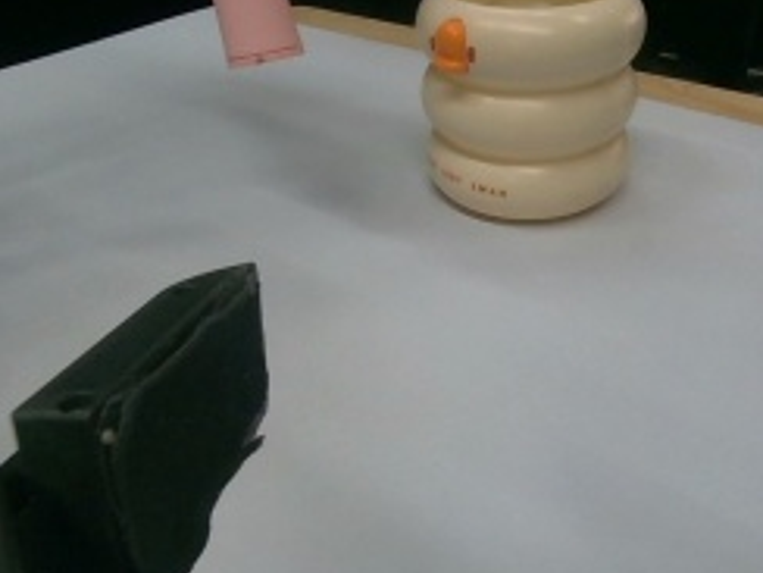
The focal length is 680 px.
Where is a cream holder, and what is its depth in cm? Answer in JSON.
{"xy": [530, 26], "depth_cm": 27.2}
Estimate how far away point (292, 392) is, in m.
0.241
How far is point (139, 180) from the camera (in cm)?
37.2
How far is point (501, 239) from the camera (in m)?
0.317
